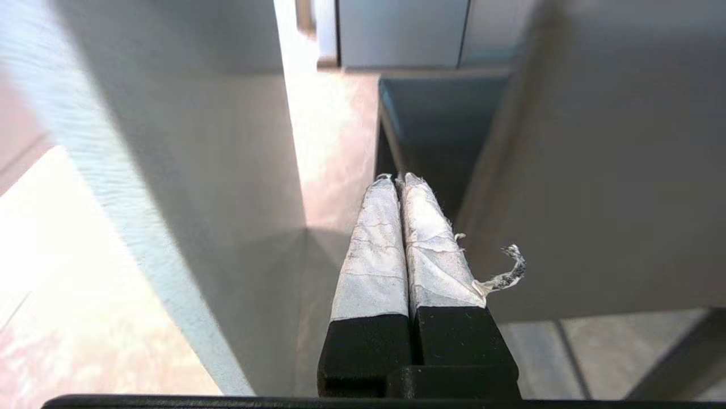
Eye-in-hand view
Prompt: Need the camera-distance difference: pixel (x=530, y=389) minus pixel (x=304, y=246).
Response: -288 mm

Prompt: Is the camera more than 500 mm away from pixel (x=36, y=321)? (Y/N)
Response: Y

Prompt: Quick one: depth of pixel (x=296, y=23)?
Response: 2524 mm

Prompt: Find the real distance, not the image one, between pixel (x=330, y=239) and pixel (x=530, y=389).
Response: 656 mm

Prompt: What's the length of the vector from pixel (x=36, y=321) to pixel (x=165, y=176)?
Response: 983 mm

